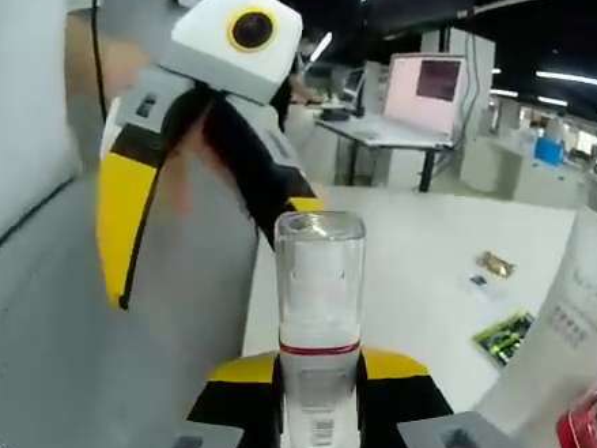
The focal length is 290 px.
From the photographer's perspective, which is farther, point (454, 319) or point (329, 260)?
point (454, 319)

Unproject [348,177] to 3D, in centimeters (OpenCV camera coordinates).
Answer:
(34.9, -32.4, 197.3)

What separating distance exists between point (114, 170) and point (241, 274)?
0.276 meters

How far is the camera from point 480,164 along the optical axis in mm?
3251

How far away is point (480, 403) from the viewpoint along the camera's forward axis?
4.65 inches

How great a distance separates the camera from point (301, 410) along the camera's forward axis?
0.095 m

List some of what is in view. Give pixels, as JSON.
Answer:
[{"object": "white squeeze tube", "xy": [575, 328]}]

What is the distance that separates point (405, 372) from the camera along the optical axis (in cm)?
8.3

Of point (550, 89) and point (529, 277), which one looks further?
point (550, 89)

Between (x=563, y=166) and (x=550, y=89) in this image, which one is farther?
(x=550, y=89)

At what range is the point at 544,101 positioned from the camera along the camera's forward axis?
3.531m

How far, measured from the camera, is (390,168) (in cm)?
204.6

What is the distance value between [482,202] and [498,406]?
721 mm

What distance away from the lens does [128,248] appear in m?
0.076

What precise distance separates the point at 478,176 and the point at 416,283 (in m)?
3.819

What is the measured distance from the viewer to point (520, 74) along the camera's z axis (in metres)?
3.696

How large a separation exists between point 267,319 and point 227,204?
0.584ft

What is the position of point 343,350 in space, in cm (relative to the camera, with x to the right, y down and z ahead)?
(1.4, 4.2, 8.9)
